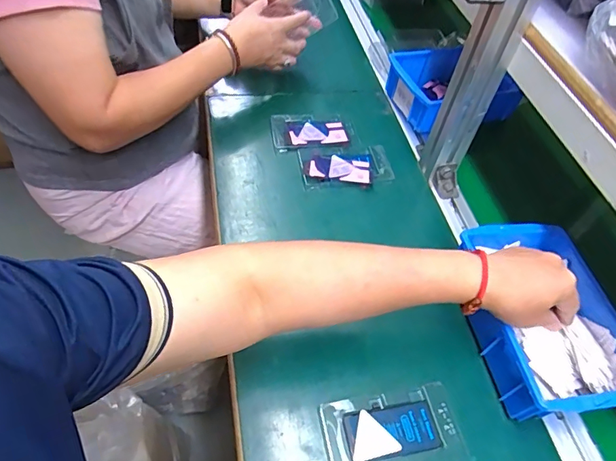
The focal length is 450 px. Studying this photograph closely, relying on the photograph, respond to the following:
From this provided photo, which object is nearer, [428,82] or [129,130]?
[129,130]

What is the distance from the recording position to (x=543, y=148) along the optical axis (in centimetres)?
76.7

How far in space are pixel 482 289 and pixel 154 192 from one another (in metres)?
0.559

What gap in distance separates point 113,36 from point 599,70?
0.557 metres

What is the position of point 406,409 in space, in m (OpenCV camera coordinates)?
(0.096, 0.174, 0.438)

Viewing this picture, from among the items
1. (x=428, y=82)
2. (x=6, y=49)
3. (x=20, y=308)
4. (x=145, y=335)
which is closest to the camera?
(x=20, y=308)

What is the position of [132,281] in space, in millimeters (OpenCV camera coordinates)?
(-113, 33, 289)

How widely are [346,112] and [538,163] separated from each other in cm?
35.3

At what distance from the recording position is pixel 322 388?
17.61 inches

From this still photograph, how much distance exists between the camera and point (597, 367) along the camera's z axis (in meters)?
0.439

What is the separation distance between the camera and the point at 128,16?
548 millimetres

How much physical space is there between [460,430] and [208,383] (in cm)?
76.3

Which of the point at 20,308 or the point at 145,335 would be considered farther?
the point at 145,335

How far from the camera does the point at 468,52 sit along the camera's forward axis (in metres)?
0.515

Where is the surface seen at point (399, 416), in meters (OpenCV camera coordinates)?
(0.088, 0.180, 0.433)

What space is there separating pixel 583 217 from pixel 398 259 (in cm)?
61.2

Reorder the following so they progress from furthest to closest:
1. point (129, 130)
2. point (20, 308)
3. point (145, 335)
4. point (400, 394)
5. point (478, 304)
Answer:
point (129, 130) > point (400, 394) > point (478, 304) > point (145, 335) > point (20, 308)

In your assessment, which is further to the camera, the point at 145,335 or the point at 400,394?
the point at 400,394

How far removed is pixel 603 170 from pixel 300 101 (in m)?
0.475

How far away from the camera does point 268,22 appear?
26.18 inches

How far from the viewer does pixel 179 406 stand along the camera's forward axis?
1061 mm

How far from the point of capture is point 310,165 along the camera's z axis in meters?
0.625

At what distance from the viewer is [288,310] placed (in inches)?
15.03
